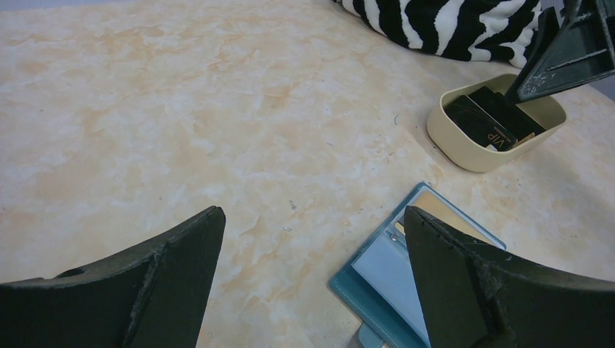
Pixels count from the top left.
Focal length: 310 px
**Which side would I find the tan tray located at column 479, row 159 on relative to my fingers, left or right?**
Easy: right.

**Report the distance the tan tray lies ahead of the fingertips along the gripper's heading. Use centimeters. A rough figure will do.**
15 centimetres.

